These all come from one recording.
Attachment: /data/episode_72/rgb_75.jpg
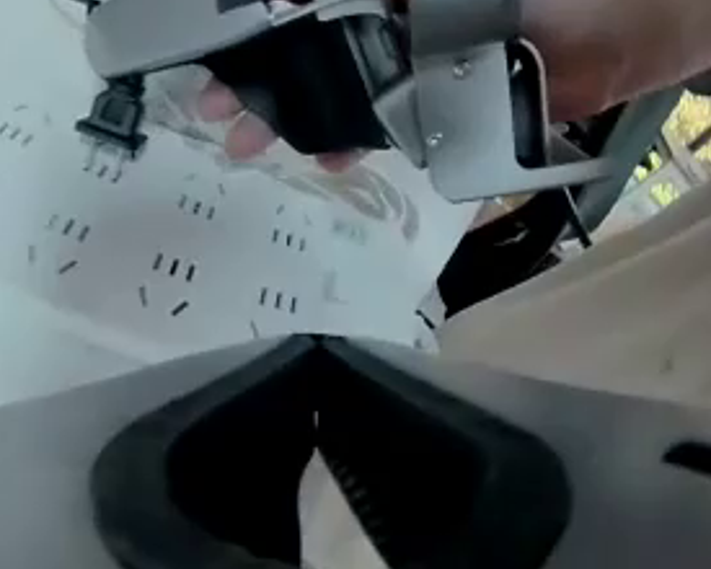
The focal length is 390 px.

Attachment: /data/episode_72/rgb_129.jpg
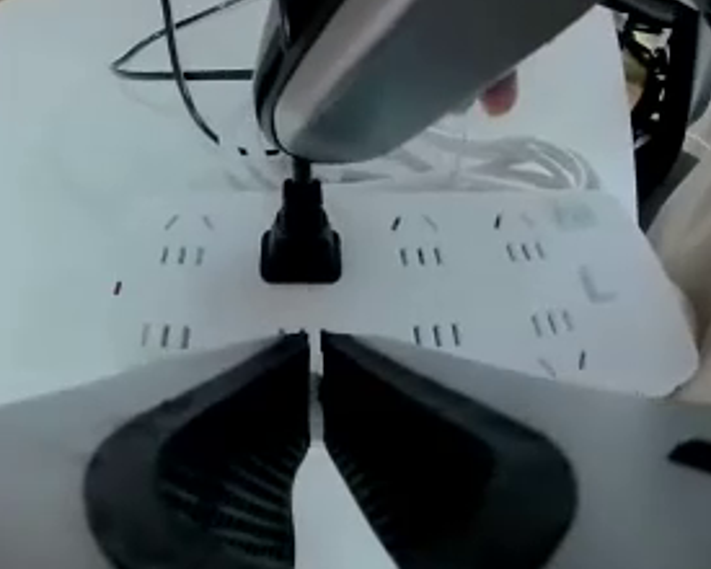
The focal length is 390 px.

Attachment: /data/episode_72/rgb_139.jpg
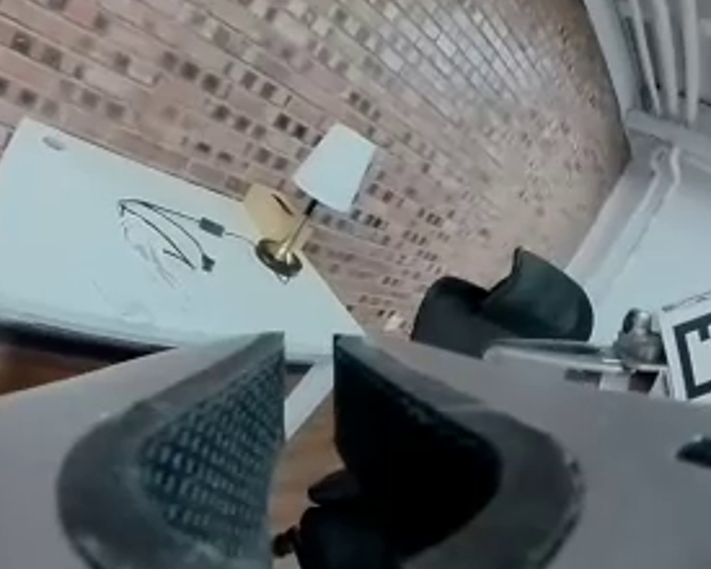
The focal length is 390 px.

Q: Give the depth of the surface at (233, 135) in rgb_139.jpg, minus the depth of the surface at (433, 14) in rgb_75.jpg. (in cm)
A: 93 centimeters.
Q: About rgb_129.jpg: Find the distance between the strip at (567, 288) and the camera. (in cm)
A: About 15 centimeters.
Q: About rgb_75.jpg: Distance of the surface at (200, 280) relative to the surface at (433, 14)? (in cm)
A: About 15 centimeters.
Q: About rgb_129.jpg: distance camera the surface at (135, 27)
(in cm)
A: About 24 centimeters.
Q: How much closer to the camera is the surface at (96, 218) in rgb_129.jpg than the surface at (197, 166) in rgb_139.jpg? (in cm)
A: 85 centimeters.
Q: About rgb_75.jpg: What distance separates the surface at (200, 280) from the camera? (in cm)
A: About 17 centimeters.
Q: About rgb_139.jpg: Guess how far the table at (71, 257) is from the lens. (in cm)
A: About 51 centimeters.
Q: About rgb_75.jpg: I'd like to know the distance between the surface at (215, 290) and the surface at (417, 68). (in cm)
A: About 13 centimeters.
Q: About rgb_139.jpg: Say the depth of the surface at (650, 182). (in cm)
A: About 304 centimeters.
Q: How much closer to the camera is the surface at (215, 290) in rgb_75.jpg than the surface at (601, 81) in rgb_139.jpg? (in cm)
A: 192 centimeters.
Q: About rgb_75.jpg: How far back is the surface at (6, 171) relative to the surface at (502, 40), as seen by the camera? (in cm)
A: About 4 centimeters.
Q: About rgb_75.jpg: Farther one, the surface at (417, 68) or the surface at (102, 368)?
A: The surface at (102, 368).
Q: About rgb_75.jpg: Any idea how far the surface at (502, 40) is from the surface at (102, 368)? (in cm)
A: About 18 centimeters.
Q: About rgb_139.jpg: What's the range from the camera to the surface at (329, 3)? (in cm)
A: About 90 centimeters.
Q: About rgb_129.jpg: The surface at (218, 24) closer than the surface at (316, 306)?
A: Nope.
